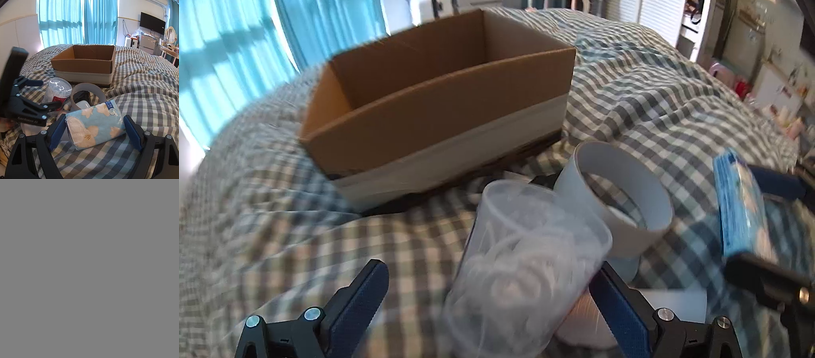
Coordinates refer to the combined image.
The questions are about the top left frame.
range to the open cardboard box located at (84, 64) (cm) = 25.4
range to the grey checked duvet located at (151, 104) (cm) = 12.8
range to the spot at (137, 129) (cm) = 6.9
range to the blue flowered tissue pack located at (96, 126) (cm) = 9.6
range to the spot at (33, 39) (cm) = 71.3
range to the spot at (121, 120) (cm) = 10.2
